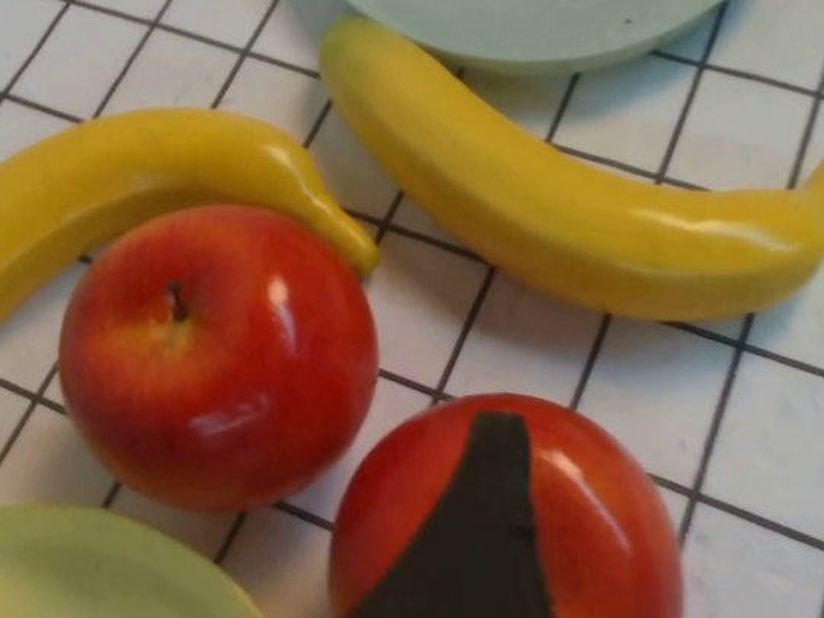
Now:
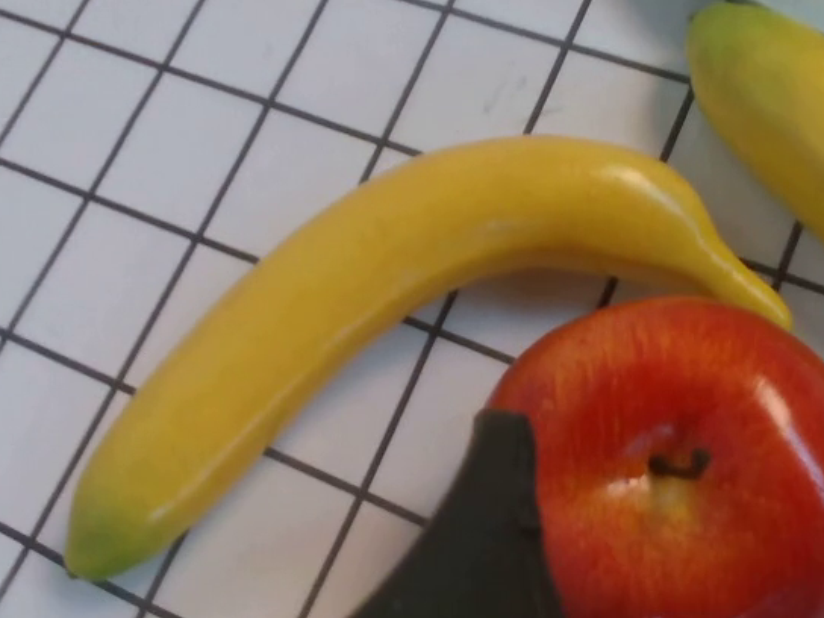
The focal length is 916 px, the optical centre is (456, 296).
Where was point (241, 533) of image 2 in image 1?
out of view
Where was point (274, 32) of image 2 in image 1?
[15, 41]
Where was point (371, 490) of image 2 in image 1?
[45, 395]
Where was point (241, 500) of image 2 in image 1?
out of view
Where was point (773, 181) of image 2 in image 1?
[366, 146]
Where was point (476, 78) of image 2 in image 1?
[172, 76]
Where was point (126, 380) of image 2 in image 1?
out of view
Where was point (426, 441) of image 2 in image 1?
hidden
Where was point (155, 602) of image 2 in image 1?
out of view
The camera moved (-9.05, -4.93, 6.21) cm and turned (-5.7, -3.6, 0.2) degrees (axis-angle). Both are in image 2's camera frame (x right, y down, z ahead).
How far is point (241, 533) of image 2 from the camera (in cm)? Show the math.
Same point in image 1: out of view, so can't triangulate
Depth ≈ 24.5 cm
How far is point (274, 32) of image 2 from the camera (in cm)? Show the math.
Same point in image 1: (15, 41)
Lens distortion: small
With the camera's turn undone = (15, 41) rotated by (5.7, 3.6, -0.2) degrees = (70, -50)
Shift in x = 70 - 274 = -204 px
Pixels from centre = 70 - 456 = -386 px
Depth = (focal length * move right - pixels from centre * move ahead) / shift = (916 * (-9.05) - (-386) * 6.21) / (-204) = (-8289.8 - (-2397.06)) / (-204) = -5892.74 / (-204) = 28.9 cm
